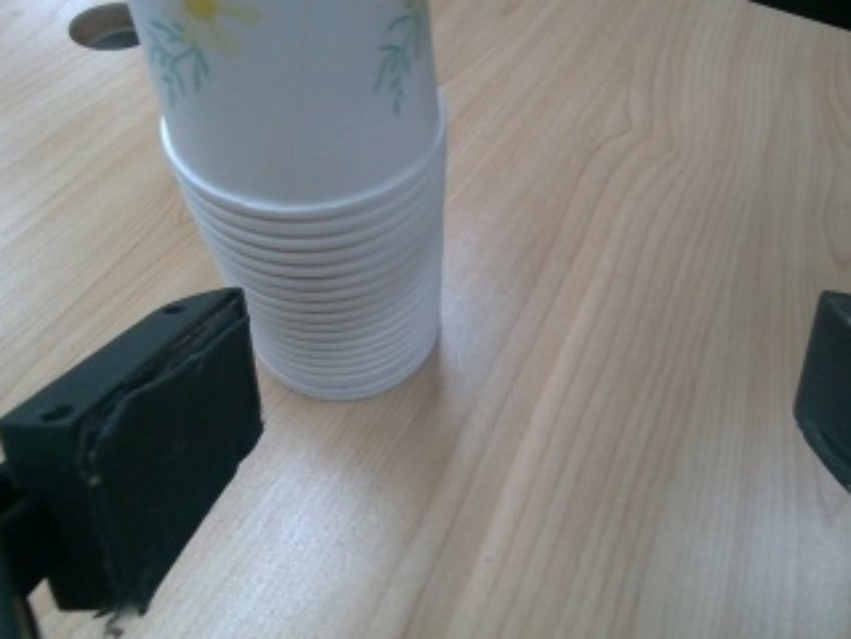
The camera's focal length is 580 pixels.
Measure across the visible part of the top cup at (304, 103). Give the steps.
Real size ~ 6.0 cm
Edge pixels: (163, 103), (437, 103)
Apparent size = 437 - 163 = 274 px
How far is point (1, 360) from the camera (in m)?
0.207
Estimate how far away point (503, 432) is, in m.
0.210
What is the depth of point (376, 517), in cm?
19.0
